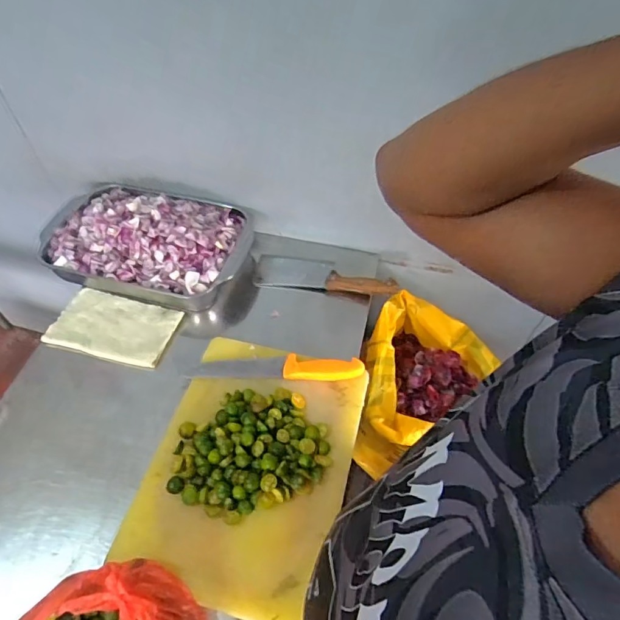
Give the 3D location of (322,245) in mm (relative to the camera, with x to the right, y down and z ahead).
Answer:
(29, -150, 1038)

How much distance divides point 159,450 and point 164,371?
0.156 metres

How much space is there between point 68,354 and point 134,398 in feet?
0.554

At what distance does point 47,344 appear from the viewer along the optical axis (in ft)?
2.819

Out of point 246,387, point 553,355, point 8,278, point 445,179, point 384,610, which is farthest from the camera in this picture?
point 8,278

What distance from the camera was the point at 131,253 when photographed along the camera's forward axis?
0.888m

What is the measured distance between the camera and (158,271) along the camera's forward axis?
86.9cm

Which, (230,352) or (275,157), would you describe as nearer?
(230,352)

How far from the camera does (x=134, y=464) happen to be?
724mm

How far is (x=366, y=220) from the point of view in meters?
0.995

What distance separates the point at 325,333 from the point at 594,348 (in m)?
0.764

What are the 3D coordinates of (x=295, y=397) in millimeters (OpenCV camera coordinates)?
(-25, 150, 764)

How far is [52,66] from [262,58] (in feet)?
1.351

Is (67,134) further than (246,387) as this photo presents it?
Yes

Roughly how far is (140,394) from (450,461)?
653 millimetres

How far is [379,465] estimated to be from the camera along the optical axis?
106.4 centimetres

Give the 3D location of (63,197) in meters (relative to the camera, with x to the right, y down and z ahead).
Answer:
(-0.618, -0.281, 1.115)

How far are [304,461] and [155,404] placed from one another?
0.947 feet

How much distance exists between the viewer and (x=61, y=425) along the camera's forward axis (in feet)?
2.503

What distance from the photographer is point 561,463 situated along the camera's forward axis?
0.664 ft

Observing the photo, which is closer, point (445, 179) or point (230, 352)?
point (445, 179)

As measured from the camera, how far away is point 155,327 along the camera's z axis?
87.7 centimetres

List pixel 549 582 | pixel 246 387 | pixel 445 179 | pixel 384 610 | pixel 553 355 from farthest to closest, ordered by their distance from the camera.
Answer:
1. pixel 246 387
2. pixel 445 179
3. pixel 553 355
4. pixel 384 610
5. pixel 549 582
